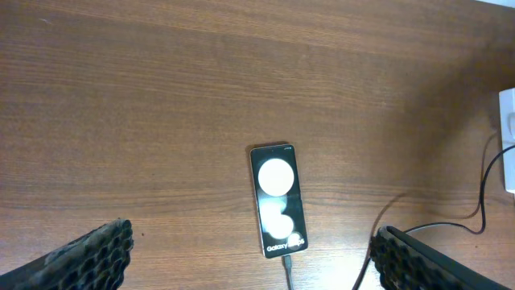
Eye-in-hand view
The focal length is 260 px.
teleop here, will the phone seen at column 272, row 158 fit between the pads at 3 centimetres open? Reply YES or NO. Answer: NO
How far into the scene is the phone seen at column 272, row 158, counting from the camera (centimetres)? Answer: I'd say 40.3 centimetres.
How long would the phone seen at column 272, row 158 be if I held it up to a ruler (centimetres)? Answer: Roughly 16.6 centimetres.
